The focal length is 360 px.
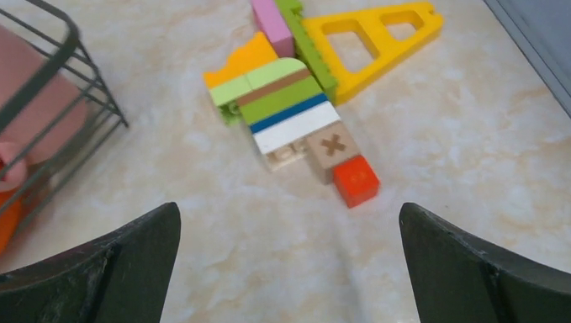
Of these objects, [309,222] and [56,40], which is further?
[56,40]

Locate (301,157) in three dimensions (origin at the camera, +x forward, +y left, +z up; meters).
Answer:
(0.291, -0.013, 0.003)

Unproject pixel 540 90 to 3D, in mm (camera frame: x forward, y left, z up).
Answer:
(293, -213, 59)

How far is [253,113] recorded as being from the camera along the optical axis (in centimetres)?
28.0

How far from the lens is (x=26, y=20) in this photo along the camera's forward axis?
0.417 meters

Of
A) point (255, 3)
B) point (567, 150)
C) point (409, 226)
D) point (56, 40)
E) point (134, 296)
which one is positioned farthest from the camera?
point (56, 40)

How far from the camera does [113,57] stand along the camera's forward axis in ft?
1.221

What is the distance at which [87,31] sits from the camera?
39.6 centimetres

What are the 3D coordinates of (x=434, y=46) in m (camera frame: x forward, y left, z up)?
(0.327, -0.137, 0.105)

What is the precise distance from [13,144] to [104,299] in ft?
0.753

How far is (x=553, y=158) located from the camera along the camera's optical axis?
264 millimetres

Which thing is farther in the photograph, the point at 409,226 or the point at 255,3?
the point at 255,3

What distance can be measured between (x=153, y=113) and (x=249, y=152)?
10.1 cm

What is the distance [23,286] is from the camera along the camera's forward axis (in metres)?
0.071

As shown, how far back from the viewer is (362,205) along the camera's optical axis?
0.267 meters

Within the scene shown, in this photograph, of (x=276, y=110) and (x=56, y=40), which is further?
(x=56, y=40)

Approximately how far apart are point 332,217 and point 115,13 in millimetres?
330

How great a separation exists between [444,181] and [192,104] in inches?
8.77

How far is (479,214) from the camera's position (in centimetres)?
25.2

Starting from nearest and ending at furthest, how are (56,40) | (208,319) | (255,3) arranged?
(208,319)
(255,3)
(56,40)

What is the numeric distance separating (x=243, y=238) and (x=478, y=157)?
0.619 ft

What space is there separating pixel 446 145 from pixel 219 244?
19.0cm

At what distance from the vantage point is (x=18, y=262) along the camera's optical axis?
28.2 centimetres
